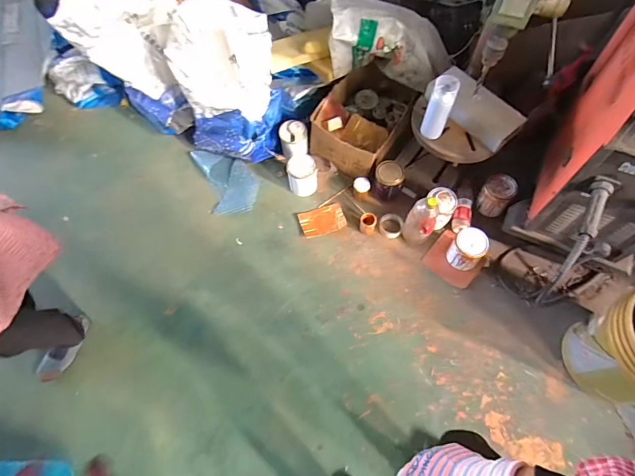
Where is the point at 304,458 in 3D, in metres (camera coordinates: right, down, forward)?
(-0.038, 0.645, 1.127)

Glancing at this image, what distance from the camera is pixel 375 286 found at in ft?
4.432

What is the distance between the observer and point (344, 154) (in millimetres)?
1412

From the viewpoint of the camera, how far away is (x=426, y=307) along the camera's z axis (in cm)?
129.3

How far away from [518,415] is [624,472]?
1025 mm

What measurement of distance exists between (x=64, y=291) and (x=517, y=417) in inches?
59.20

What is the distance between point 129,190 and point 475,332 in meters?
1.331

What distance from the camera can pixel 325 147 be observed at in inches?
56.74

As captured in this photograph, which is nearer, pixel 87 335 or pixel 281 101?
pixel 87 335

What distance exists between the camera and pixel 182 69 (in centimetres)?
124.7

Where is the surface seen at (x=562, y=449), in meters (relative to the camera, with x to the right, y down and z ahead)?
(0.697, 0.602, 1.098)

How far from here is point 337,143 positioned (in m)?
1.389

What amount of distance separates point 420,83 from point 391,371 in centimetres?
100.5

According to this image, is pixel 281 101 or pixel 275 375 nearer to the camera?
pixel 275 375

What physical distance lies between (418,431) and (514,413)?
0.291 m

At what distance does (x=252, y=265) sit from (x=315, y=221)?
0.917 feet

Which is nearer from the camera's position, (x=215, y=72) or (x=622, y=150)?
(x=622, y=150)

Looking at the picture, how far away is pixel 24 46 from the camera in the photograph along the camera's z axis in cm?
166.5

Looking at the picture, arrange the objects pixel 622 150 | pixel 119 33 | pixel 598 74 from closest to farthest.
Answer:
pixel 622 150 → pixel 598 74 → pixel 119 33

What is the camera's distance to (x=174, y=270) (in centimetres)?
135.4

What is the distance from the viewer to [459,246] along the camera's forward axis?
126.0cm

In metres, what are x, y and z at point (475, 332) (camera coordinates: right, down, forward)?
(0.515, 0.309, 1.259)

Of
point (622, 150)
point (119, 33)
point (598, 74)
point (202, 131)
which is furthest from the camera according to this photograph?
point (202, 131)
